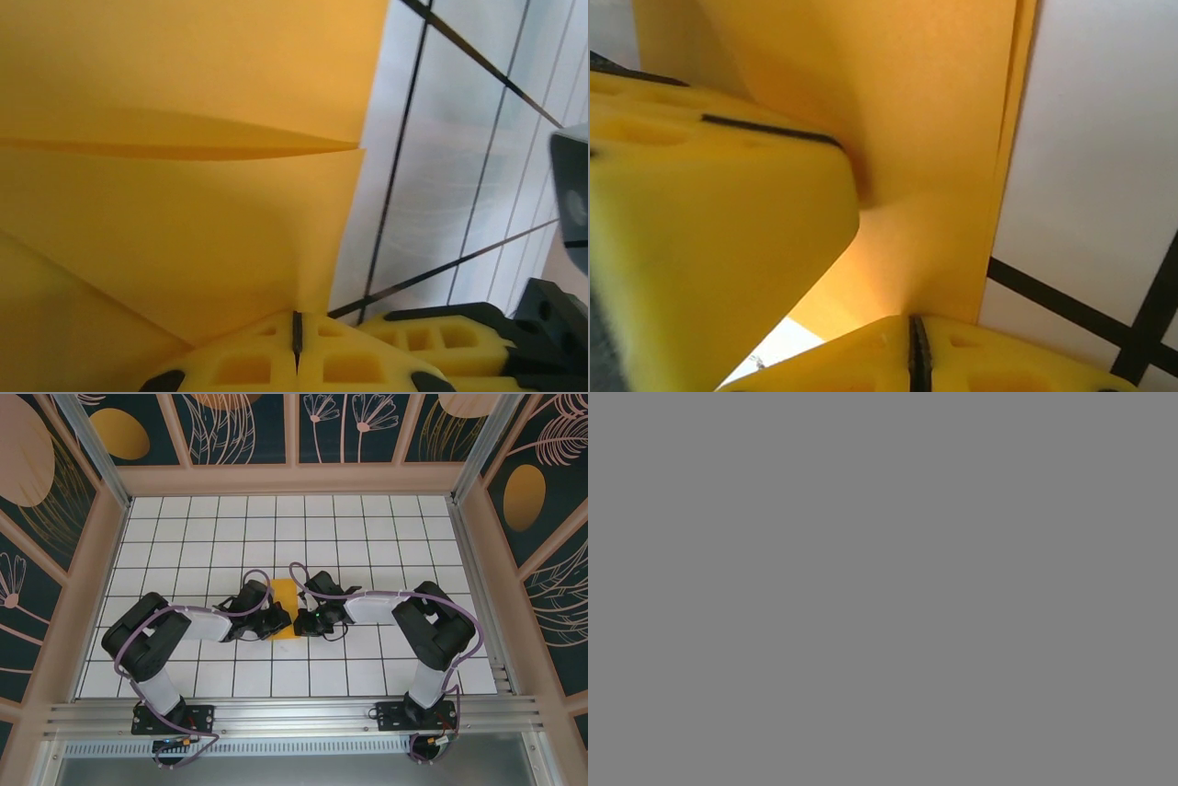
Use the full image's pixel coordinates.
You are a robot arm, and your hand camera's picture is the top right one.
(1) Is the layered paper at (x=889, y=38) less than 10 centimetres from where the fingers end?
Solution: yes
